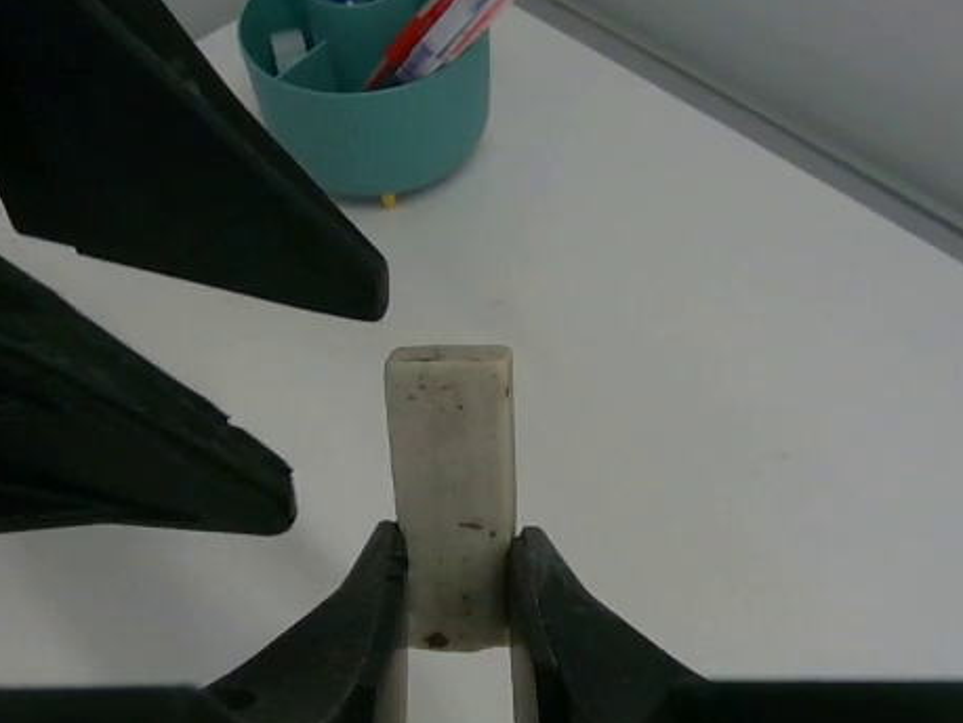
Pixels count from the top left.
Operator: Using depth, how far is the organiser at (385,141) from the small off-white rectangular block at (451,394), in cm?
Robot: Approx. 38cm
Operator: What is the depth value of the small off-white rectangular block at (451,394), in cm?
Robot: Approx. 13cm
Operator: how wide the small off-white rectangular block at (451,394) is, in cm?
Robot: Approx. 2cm
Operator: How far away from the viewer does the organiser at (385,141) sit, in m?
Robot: Approx. 0.47m
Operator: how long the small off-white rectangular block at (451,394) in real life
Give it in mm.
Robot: Approx. 53mm
